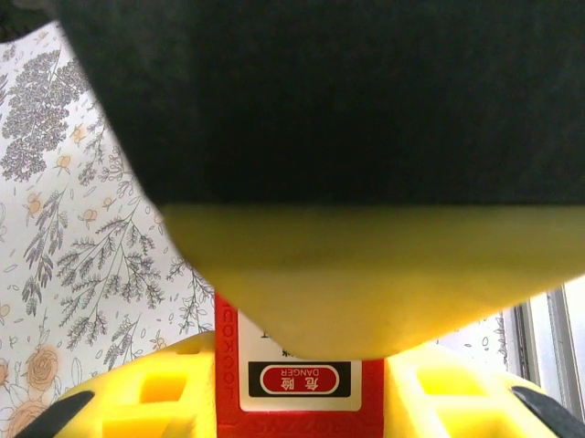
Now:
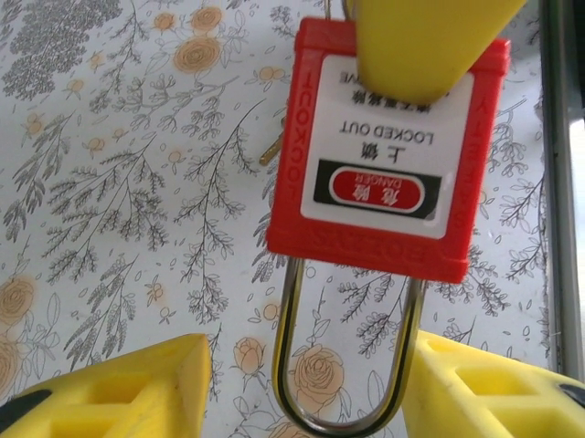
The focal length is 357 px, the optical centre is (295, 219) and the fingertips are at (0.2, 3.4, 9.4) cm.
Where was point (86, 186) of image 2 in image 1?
[87, 256]
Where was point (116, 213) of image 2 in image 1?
[116, 277]
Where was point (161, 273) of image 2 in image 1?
[162, 328]
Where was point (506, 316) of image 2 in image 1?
[466, 329]
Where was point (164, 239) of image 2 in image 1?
[160, 296]
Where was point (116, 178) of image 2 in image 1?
[112, 245]
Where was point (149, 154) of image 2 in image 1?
[137, 218]
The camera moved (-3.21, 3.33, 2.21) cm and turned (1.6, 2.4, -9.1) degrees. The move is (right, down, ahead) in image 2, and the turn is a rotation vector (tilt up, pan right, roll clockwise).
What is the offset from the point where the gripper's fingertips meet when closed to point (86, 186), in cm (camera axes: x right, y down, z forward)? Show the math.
In image 1: (87, 256)
Lens distortion: small
With the camera's turn undone = (87, 256) rotated by (-1.6, -2.4, 9.1) degrees = (62, 232)
Parallax in y = 232 - 186 = 46 px
Pixels from centre = 232 - 219 = 13 px
Depth = (focal length * move down - pixels from centre * move ahead) / parallax = (357 * 3.33 - 13 * 2.21) / 46 = (1188.81 - 28.73) / 46 = 1160.08 / 46 = 25.2 cm
Right of the camera ≈ -14.9 cm
Down from the camera ≈ -2.4 cm
From the fingertips = (right, down, depth) - fingertips = (-14.9, -2.4, 25.2) - (0.2, 3.4, 9.4) = (-15.1, -5.8, 15.8) cm
Between the fingers? no
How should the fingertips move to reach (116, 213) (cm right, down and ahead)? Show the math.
In image 1: (116, 277)
Lens distortion: small
With the camera's turn undone = (116, 277) rotated by (-1.6, -2.4, 9.1) degrees = (88, 258)
Parallax in y = 258 - 213 = 45 px
Pixels from centre = 258 - 219 = 39 px
Depth = (focal length * move down - pixels from centre * move ahead) / parallax = (357 * 3.33 - 39 * 2.21) / 45 = (1188.81 - 86.19) / 45 = 1102.62 / 45 = 24.5 cm
Right of the camera = (x - centre x) * depth / focal length = (116 - 295) * 24.5 / 357 = -12.3 cm
Down from the camera = (y - centre y) * depth / focal length = (213 - 219) * 24.5 / 357 = -0.4 cm
From the fingertips = (right, down, depth) - fingertips = (-12.3, -0.4, 24.5) - (0.2, 3.4, 9.4) = (-12.5, -3.8, 15.1) cm
Between the fingers? no
